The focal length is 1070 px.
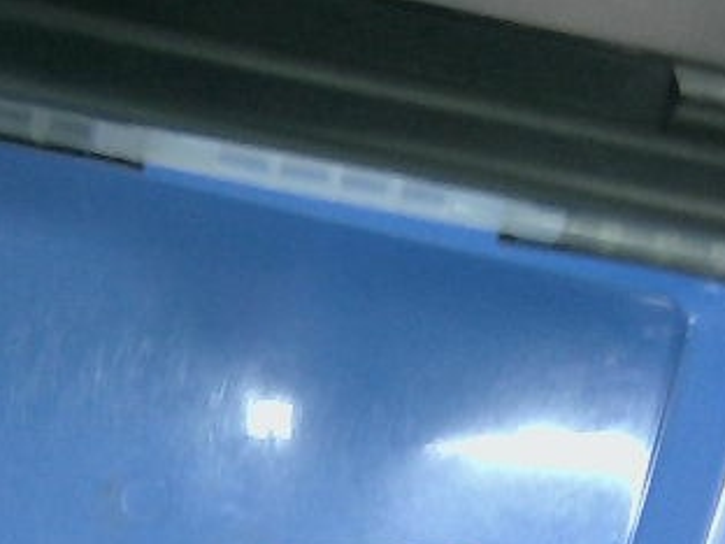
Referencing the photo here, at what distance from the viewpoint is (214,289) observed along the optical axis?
35.9 cm

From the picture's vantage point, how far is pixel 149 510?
1.193 feet

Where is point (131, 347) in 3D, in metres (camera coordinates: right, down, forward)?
(-0.078, 0.025, 0.357)

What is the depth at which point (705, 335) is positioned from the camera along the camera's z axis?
38.3 cm

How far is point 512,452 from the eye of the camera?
38.1 cm

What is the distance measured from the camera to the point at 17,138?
190 millimetres

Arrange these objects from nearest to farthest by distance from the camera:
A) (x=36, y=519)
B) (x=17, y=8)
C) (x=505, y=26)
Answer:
1. (x=17, y=8)
2. (x=505, y=26)
3. (x=36, y=519)

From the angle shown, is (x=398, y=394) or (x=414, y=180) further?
(x=398, y=394)

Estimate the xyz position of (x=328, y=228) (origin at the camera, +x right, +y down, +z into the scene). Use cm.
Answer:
(-1.1, -1.4, 36.1)

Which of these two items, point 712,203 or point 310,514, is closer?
point 712,203

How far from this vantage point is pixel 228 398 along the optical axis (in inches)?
14.31

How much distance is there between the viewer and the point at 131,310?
1.166ft

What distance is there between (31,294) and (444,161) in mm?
206

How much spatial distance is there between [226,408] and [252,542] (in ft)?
0.16

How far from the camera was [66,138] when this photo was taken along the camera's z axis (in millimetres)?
189

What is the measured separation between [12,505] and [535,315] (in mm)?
191

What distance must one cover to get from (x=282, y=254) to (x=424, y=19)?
17.5 cm

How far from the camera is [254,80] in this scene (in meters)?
0.18

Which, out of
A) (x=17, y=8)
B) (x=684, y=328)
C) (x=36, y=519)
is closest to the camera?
(x=17, y=8)

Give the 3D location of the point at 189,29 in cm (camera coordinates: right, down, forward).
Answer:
(-3.0, -4.1, 18.3)

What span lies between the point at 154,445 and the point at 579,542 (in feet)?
0.51

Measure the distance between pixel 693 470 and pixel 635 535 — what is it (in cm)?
3.3

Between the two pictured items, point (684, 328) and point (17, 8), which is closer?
point (17, 8)
